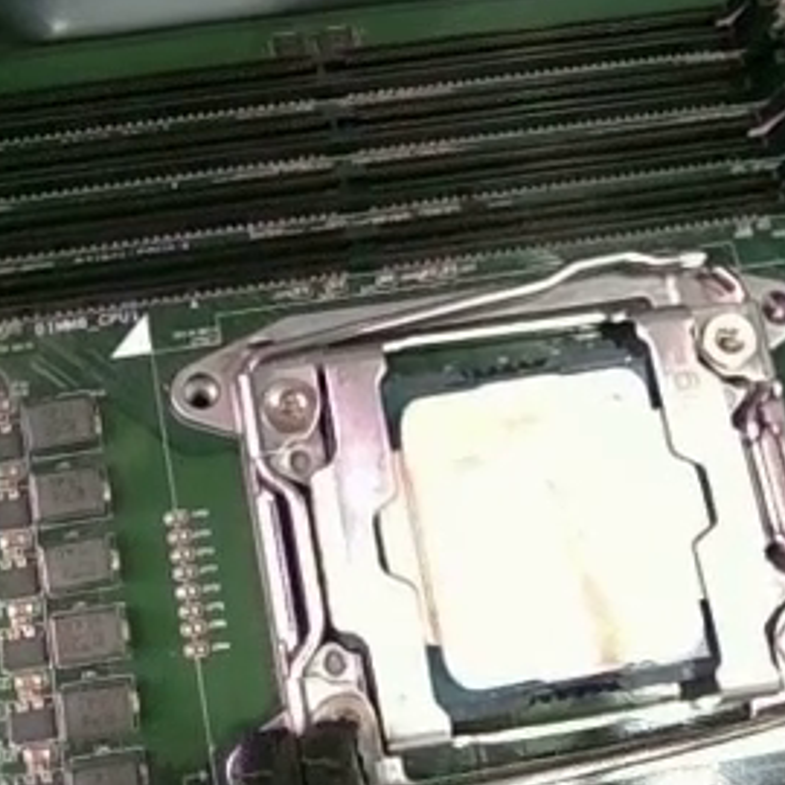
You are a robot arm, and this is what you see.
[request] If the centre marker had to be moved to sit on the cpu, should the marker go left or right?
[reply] Right.
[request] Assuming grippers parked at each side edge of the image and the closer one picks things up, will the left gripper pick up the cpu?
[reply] No.
